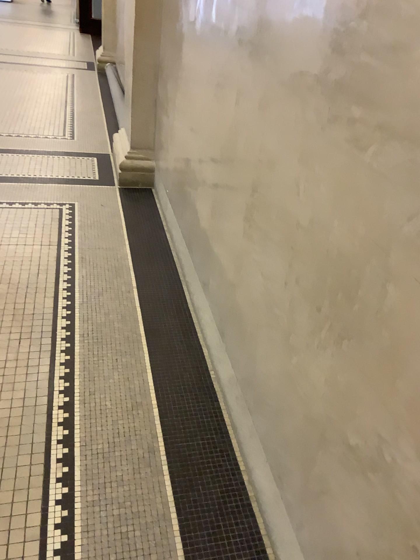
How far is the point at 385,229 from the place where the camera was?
0.86m

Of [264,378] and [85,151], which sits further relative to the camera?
[85,151]

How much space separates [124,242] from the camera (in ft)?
9.79

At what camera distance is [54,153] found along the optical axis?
4.09 metres

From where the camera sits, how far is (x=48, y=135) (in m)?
4.48

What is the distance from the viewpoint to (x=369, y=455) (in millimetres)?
931

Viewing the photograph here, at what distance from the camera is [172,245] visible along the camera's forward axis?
2.85 meters

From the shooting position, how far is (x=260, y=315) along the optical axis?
1494mm

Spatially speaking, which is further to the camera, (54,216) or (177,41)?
(54,216)

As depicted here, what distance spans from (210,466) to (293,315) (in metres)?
0.77

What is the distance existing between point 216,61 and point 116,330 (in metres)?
1.29

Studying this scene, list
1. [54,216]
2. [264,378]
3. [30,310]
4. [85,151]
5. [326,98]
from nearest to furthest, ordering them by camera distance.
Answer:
[326,98], [264,378], [30,310], [54,216], [85,151]

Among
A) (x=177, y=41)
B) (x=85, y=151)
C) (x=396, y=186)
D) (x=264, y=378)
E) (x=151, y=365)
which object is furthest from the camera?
(x=85, y=151)

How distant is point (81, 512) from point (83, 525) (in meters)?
0.04

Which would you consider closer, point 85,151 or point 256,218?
point 256,218

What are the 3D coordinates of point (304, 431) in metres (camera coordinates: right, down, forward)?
(0.24, 0.40, 1.21)

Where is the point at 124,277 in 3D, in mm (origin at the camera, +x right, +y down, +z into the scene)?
(-490, -3, 2650)

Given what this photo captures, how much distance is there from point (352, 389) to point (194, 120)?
5.31ft

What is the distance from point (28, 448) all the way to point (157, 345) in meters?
0.73

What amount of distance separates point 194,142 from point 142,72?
144cm

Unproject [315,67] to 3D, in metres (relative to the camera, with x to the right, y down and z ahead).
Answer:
(0.24, -0.49, 1.09)

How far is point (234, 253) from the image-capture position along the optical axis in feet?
5.68

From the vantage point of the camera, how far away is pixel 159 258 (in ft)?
9.36
